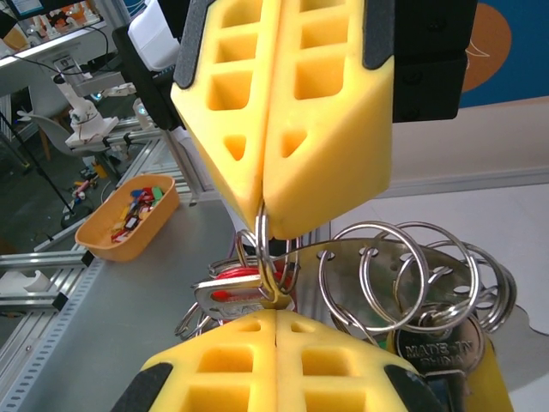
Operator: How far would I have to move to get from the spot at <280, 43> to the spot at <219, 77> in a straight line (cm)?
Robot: Approximately 1.6 centimeters
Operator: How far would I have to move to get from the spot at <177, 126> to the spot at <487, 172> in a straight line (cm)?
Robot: Approximately 69.4 centimeters
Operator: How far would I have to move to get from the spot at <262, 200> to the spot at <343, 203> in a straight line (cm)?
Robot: Approximately 2.2 centimeters
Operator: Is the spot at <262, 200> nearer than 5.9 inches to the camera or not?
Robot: Yes
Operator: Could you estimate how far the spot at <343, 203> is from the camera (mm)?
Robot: Approximately 78 millimeters
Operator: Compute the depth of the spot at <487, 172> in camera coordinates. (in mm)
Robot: Approximately 761 millimeters
